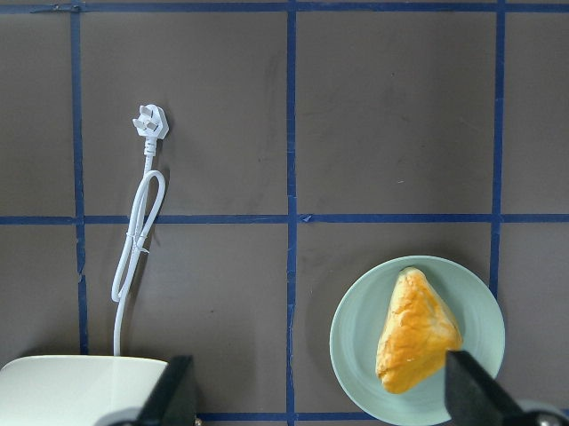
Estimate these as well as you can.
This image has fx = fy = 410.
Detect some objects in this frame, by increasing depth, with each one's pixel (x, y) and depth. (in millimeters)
- golden brown pastry: [420, 327], 434 mm
- white appliance with cord: [61, 390], 453 mm
- light green plate: [358, 319], 475 mm

